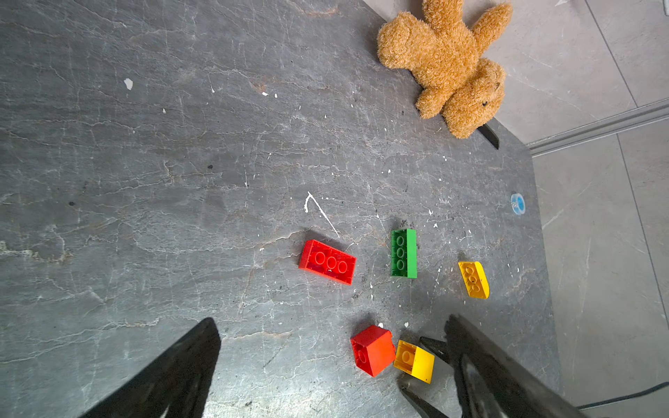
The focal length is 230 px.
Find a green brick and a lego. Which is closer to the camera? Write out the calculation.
Green brick: at (402, 250), depth ~ 33.6 cm
Lego: at (331, 263), depth ~ 27.5 cm
Compare the depths: 27.5 < 33.6
Closer: lego
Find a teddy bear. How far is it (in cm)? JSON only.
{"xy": [435, 47], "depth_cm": 40.3}
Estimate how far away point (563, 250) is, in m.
0.674
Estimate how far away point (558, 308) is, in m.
0.649
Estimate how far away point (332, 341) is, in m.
0.277
